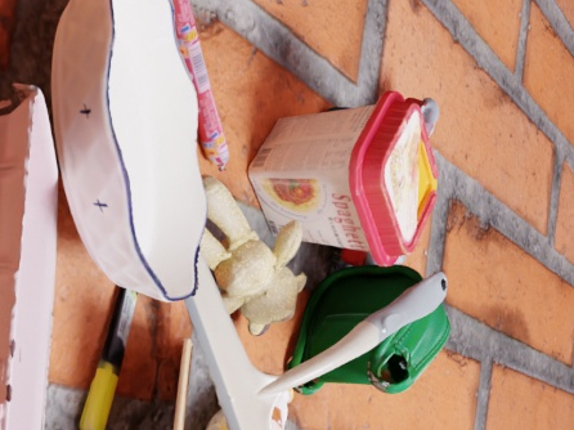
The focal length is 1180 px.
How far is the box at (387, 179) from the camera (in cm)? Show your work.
Endpoints: (390, 91), (390, 266)
Real span ≈ 16.4 cm
Span in pixels = 266 − 91 = 175 px
Distance = focal length × real span / span in pixels = 1180 × 16.4 / 175 = 110.6 cm
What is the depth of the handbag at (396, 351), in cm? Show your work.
Endpoints: (298, 330), (451, 330)
Real span ≈ 13.2 cm
Span in pixels = 451 − 298 = 153 px
Distance = focal length × real span / span in pixels = 1180 × 13.2 / 153 = 101.8 cm
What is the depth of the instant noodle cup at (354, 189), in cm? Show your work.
Endpoints: (248, 175), (437, 175)
Real span ≈ 15.4 cm
Span in pixels = 437 − 248 = 189 px
Distance = focal length × real span / span in pixels = 1180 × 15.4 / 189 = 96.1 cm
